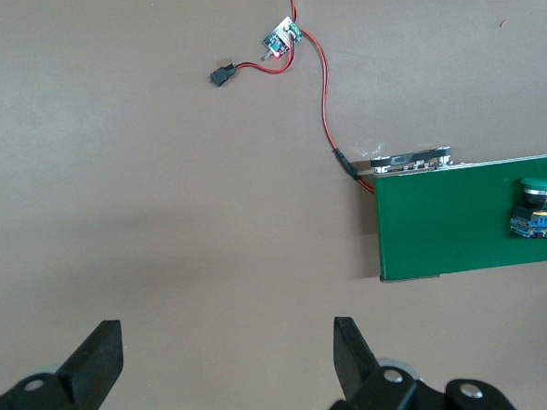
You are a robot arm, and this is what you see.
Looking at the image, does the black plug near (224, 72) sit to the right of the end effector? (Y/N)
N

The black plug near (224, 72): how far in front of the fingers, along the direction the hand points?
About 37.9 cm

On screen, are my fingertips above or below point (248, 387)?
Above

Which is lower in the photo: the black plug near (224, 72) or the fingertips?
The fingertips

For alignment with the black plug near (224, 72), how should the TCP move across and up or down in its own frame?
3.2 cm left, 20.2 cm up

